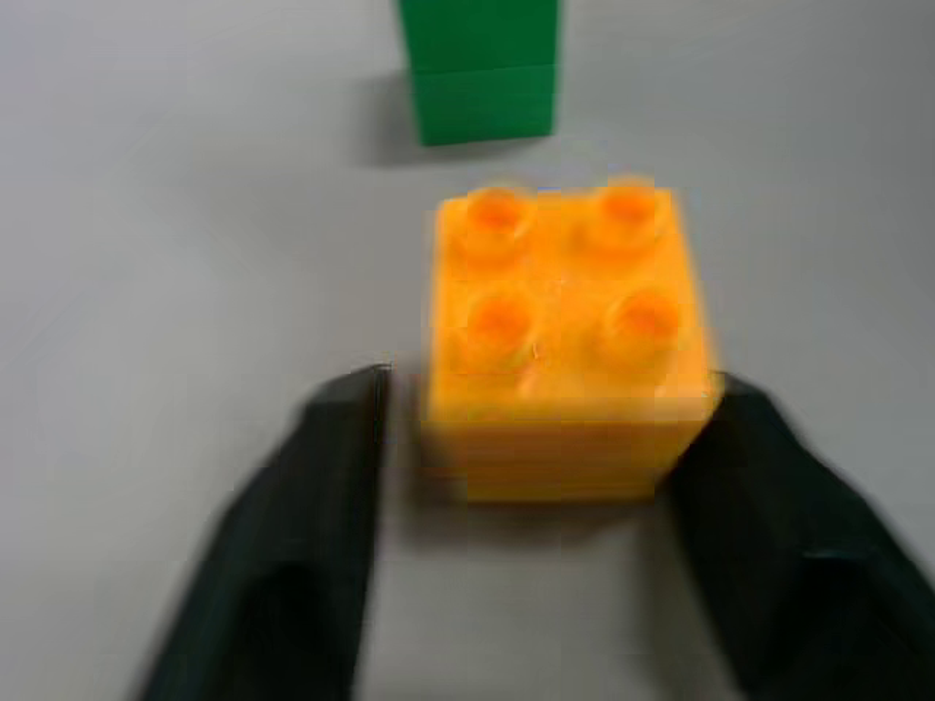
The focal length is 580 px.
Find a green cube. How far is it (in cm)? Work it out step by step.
Location: (481, 62)
Edges: (411, 73), (557, 73)
Apparent size = 557 − 411 = 146 px
Physical size ≈ 3.1 cm
Distance from the camera = focal length × physical size ÷ apparent size = 580 × 3.1 ÷ 146 = 12.3 cm
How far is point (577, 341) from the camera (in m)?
0.072
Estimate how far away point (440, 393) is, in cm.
7.0
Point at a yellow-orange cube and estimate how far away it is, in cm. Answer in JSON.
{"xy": [563, 336], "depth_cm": 7.2}
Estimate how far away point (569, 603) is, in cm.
8.8
